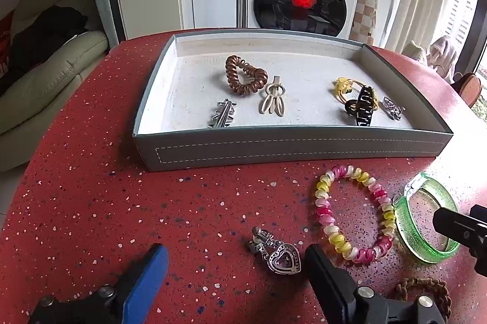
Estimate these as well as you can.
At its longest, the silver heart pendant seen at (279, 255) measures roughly 3.3 centimeters.
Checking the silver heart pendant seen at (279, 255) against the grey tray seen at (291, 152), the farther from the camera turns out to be the grey tray.
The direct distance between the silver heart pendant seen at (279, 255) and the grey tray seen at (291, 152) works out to 7.1 centimeters.
